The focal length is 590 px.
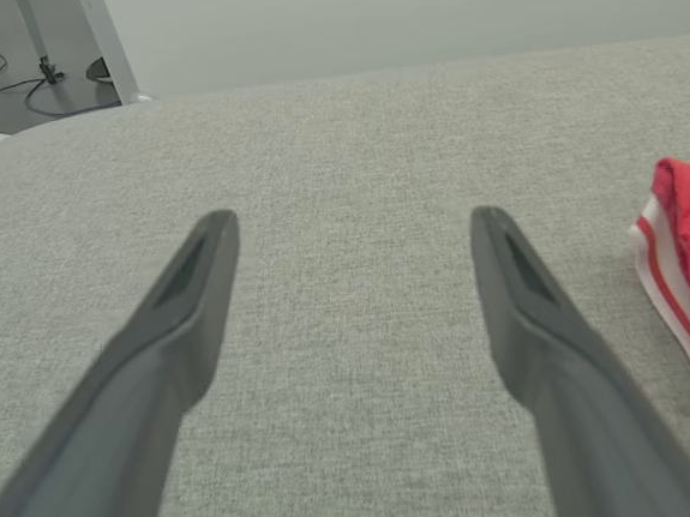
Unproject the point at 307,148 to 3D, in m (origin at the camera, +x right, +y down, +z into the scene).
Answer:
(-0.020, -0.060, 0.311)

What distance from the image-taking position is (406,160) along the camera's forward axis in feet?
0.946

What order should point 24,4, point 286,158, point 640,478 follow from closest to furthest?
point 640,478 < point 286,158 < point 24,4

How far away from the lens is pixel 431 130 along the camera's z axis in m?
0.307

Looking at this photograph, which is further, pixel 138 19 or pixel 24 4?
pixel 24 4

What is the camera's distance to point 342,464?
184mm

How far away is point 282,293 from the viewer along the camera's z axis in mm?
235

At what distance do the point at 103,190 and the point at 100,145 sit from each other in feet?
0.196

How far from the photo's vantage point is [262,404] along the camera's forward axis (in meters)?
0.201

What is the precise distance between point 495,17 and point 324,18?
17.1cm

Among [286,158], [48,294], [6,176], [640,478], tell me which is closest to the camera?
[640,478]

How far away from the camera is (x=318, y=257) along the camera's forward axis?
24.6cm

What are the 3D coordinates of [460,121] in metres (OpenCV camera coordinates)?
(0.062, -0.074, 0.309)

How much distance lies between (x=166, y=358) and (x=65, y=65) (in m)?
1.486

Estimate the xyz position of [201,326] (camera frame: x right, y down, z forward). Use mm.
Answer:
(-21, 10, 86)

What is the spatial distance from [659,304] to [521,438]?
0.224 feet

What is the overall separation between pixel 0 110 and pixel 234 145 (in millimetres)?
1134

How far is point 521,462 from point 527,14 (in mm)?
502

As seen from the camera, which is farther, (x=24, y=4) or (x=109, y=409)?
(x=24, y=4)

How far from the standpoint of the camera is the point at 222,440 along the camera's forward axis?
0.638 ft

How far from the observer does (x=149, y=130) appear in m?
0.363

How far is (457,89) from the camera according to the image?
343 millimetres

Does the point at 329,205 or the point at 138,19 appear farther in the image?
the point at 138,19
